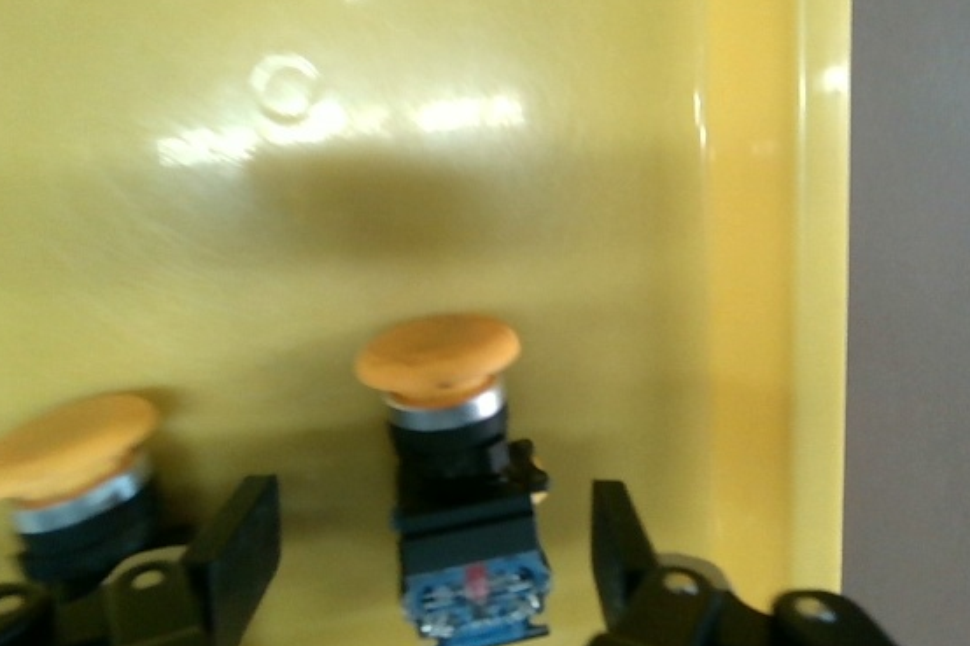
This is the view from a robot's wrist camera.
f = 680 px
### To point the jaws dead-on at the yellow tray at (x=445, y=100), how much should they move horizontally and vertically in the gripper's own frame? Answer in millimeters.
It's 1 mm right and 99 mm up.

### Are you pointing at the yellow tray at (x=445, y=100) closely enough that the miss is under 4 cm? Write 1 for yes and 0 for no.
0

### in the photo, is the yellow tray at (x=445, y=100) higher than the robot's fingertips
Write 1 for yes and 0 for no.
1.

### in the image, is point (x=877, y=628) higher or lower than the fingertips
In the image, point (x=877, y=628) appears lower than the fingertips.

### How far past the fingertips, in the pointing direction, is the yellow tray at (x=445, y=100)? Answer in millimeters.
Still 20 mm.

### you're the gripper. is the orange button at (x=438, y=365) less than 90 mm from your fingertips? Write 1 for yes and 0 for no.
1

